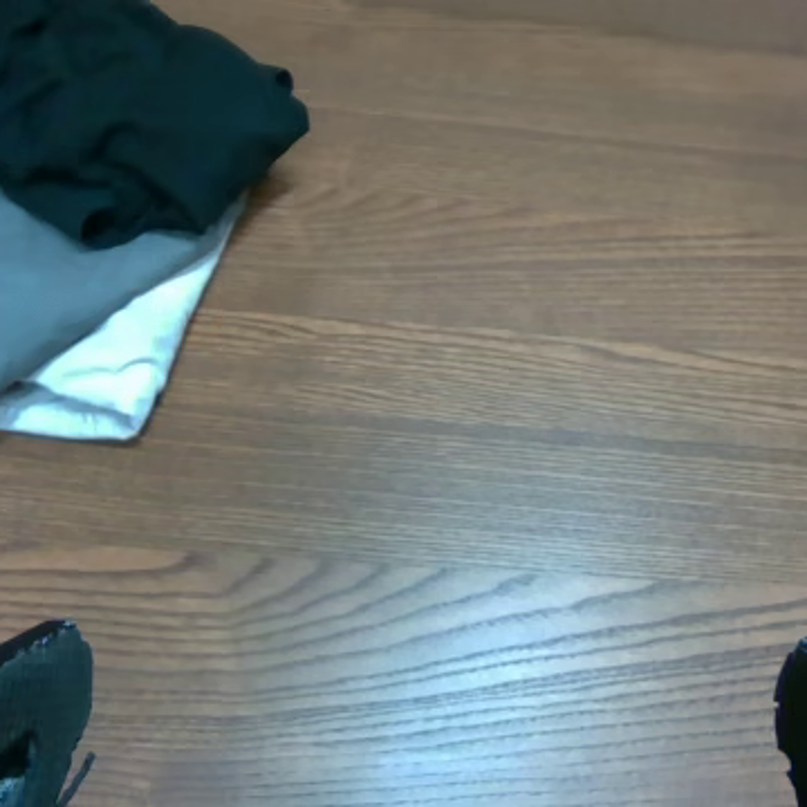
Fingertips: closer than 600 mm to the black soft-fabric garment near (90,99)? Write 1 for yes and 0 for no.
1

